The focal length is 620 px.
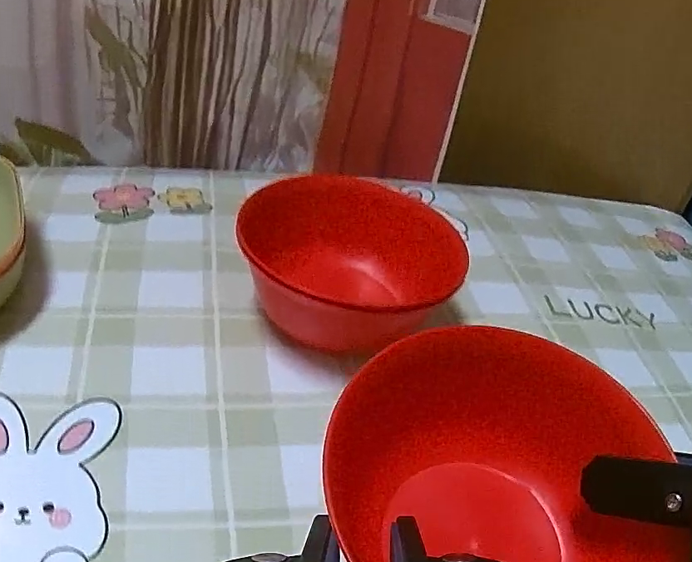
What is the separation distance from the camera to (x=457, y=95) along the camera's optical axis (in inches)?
19.25

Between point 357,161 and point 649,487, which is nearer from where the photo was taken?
point 649,487

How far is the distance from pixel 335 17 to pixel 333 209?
0.591 feet

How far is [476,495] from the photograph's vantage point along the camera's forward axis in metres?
0.183

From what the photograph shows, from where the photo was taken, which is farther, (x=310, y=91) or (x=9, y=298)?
(x=310, y=91)

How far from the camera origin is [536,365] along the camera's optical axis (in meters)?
0.190

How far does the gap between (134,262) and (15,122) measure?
21.2 cm

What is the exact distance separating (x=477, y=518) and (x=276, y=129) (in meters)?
0.380

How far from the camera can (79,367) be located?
26.0 centimetres

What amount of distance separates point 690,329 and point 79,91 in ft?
1.606

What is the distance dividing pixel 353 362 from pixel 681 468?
184 millimetres

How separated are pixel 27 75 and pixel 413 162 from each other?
32.8 cm

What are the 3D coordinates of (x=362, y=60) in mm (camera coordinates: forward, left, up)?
(457, -11, 173)

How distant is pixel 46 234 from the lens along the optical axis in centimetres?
34.2

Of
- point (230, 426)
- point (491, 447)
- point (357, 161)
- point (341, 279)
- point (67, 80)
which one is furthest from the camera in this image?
point (357, 161)

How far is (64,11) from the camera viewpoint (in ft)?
1.238

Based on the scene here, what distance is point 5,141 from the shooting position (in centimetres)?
43.7

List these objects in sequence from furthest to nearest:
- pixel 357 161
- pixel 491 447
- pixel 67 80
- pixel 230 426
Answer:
pixel 357 161 > pixel 67 80 > pixel 230 426 > pixel 491 447

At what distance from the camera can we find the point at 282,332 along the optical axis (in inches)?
12.09

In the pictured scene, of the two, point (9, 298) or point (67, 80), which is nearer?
point (9, 298)

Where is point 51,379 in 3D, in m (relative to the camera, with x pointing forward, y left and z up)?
(0.250, 0.133, -0.041)

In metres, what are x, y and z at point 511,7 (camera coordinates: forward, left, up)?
(0.453, -0.132, 0.228)

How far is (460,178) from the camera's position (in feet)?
1.803
